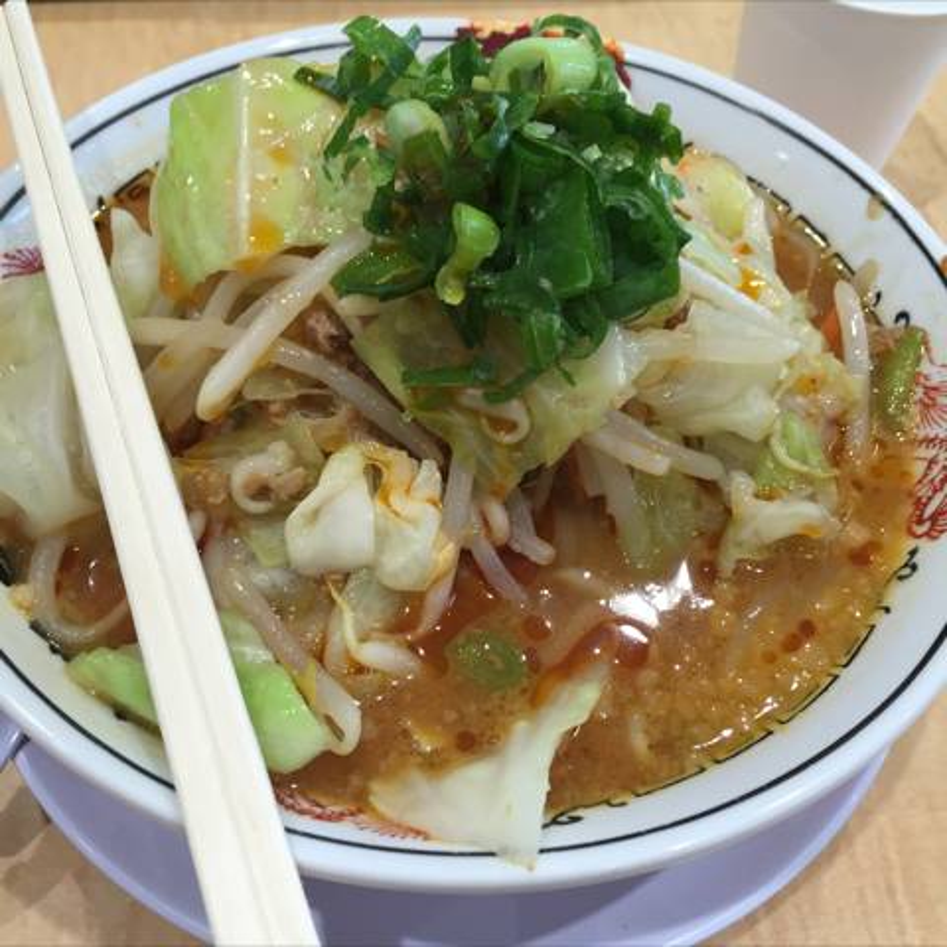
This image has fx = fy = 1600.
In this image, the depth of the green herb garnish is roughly 31 cm.
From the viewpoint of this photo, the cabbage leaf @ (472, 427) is 33 cm away.
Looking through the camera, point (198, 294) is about 34 cm away.
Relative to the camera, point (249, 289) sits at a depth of 34 cm.
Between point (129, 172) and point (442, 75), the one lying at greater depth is point (129, 172).
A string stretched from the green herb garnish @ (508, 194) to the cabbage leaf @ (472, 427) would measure 5 cm.
